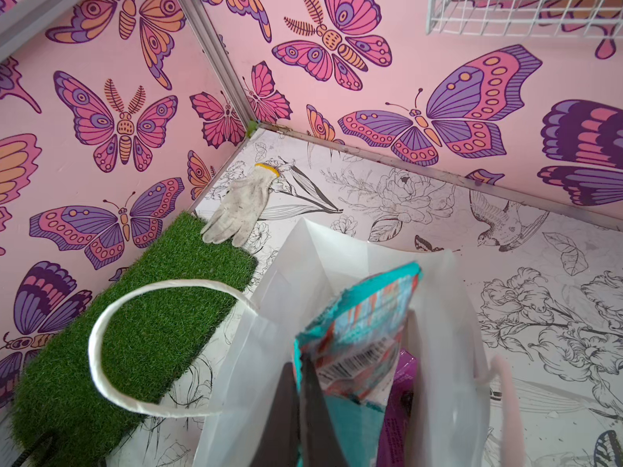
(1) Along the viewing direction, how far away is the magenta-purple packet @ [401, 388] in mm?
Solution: 281 millimeters.
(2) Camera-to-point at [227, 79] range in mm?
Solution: 637 millimeters.
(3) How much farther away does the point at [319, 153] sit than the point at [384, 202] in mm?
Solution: 99 millimeters.
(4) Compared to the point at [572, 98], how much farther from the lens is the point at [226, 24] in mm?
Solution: 192 millimeters.
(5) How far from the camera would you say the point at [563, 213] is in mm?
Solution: 440 millimeters.
